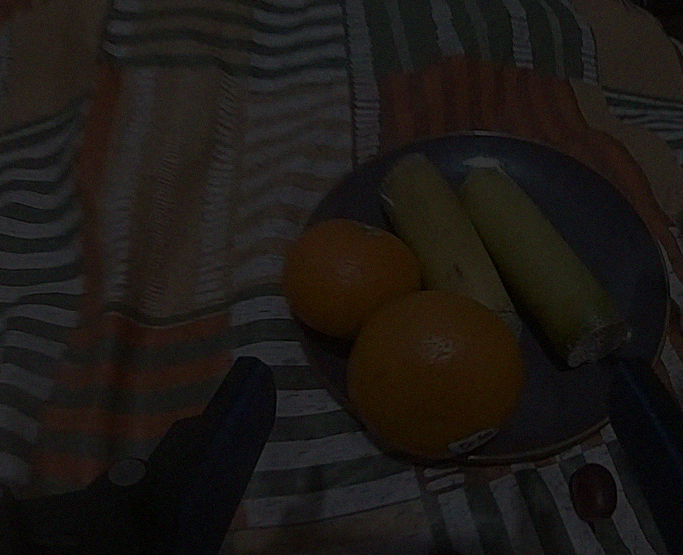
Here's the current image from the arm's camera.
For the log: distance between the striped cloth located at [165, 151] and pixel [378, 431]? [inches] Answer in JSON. {"estimate_in": 8.5}
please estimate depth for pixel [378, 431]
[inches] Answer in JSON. {"estimate_in": 7.8}
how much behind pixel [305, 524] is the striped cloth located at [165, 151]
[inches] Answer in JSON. {"estimate_in": 4.0}
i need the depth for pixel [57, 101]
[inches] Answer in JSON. {"estimate_in": 14.2}
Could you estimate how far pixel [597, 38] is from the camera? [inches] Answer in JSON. {"estimate_in": 15.6}
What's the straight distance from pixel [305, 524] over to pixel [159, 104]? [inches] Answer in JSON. {"estimate_in": 10.9}
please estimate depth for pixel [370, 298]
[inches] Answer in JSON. {"estimate_in": 8.7}
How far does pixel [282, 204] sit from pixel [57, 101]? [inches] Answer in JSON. {"estimate_in": 8.7}
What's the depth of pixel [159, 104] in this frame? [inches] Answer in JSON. {"estimate_in": 13.4}
